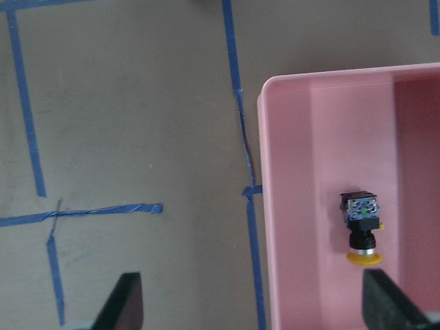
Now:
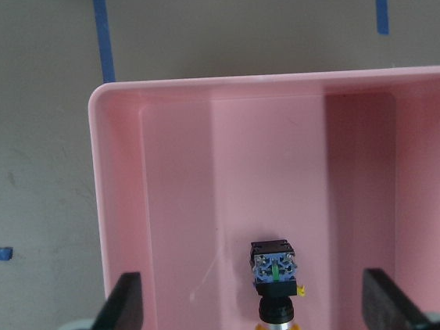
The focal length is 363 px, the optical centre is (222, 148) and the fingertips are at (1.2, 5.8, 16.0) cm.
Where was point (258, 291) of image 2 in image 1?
[349, 227]
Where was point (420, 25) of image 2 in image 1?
out of view
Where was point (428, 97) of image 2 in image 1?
out of view
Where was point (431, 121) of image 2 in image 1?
out of view
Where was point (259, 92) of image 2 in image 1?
[345, 81]
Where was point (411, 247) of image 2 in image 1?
out of view
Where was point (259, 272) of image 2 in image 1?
[352, 212]
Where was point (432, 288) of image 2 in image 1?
out of view
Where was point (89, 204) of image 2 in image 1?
[221, 169]
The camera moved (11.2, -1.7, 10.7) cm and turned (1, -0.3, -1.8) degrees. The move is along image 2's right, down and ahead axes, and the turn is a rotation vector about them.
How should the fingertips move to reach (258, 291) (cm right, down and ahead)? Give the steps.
In image 1: (349, 227)
Lens distortion: small
Corrected for the turn = (349, 227) rotated by (-1, 0.3, 1.8) degrees = (349, 238)
Disparity in x = 349 − 258 = 91 px
Pixels from centre = 349 − 222 = 127 px
Depth = (focal length × move right − pixels from centre × move ahead) / disparity = (363 × 11.2 − 127 × 10.7) / 91 = (4065.6 − 1358.9) / 91 = 2706.7 / 91 = 29.7 cm
Right of the camera = (x − centre x) × depth / focal length = (258 − 222) × 29.7 / 363 = 2.9 cm
Down from the camera = (y − centre y) × depth / focal length = (291 − 148) × 29.7 / 363 = 11.7 cm
Offset = (right, down, depth) − fingertips = (2.9, 11.7, 29.7) − (1.2, 5.8, 16.0) = (1.7, 5.9, 13.7) cm
Between the fingers? no
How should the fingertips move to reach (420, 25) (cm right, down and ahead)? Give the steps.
In image 1: out of view, so can't triangulate
Estimated depth ≈ 30.3 cm
Right of the camera = (x − centre x) × depth / focal length = (420 − 222) × 30.3 / 363 = 16.5 cm
Down from the camera = (y − centre y) × depth / focal length = (25 − 148) × 30.3 / 363 = -10.3 cm
Offset = (right, down, depth) − fingertips = (16.5, -10.3, 30.3) − (1.2, 5.8, 16.0) = (15.3, -16.1, 14.3) cm
Between the fingers? no
